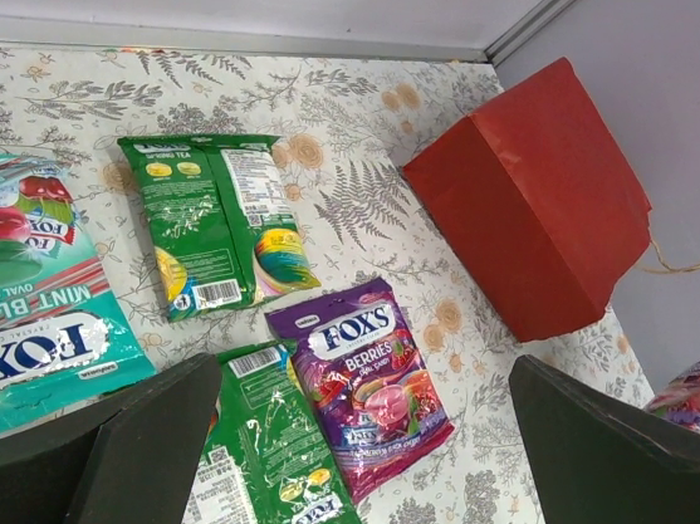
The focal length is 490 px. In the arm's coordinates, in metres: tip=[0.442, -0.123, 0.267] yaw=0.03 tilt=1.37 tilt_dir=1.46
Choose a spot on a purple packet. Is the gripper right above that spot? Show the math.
Purple packet: at (360, 366)
Where the gripper would land: (151, 455)
Error right in the image ≈ 0.154 m
Error up in the image ≈ 0.088 m
Image right, in the arm's axes = (cos(yaw), sin(yaw)) = (cos(0.03), sin(0.03)) = (1.000, 0.030)
Image up, in the arm's axes = (-sin(yaw), cos(yaw)) = (-0.030, 1.000)
Move = error right × image right + error up × image up = 0.154 × (1.000, 0.030) + 0.088 × (-0.030, 1.000) = (0.151, 0.093) m
New position = tip + move = (0.442, -0.123) + (0.151, 0.093) = (0.593, -0.030) m
Length of the move = √(0.151² + 0.093²) = 0.177 m
Lined up (within 0.02 m)? 0.177 ≥ 0.02, so no
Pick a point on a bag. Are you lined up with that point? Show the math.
Bag: at (529, 187)
Where the gripper would land: (151, 455)
Error right in the image ≈ 0.298 m
Error up in the image ≈ 0.288 m
Image right, in the arm's axes = (cos(yaw), sin(yaw)) = (cos(0.03), sin(0.03)) = (1.000, 0.030)
Image up, in the arm's axes = (-sin(yaw), cos(yaw)) = (-0.030, 1.000)
Move = error right × image right + error up × image up = 0.298 × (1.000, 0.030) + 0.288 × (-0.030, 1.000) = (0.289, 0.297) m
New position = tip + move = (0.442, -0.123) + (0.289, 0.297) = (0.731, 0.174) m
Length of the move = √(0.289² + 0.297²) = 0.414 m
Lined up (within 0.02 m)? 0.414 ≥ 0.02, so no
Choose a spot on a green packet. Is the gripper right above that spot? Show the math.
Green packet: at (223, 225)
Where the gripper would land: (151, 455)
Error right in the image ≈ 0.013 m
Error up in the image ≈ 0.176 m
Image right, in the arm's axes = (cos(yaw), sin(yaw)) = (cos(0.03), sin(0.03)) = (1.000, 0.030)
Image up, in the arm's axes = (-sin(yaw), cos(yaw)) = (-0.030, 1.000)
Move = error right × image right + error up × image up = 0.013 × (1.000, 0.030) + 0.176 × (-0.030, 1.000) = (0.008, 0.176) m
New position = tip + move = (0.442, -0.123) + (0.008, 0.176) = (0.450, 0.053) m
Length of the move = √(0.008² + 0.176²) = 0.176 m
Lined up (within 0.02 m)? 0.176 ≥ 0.02, so no
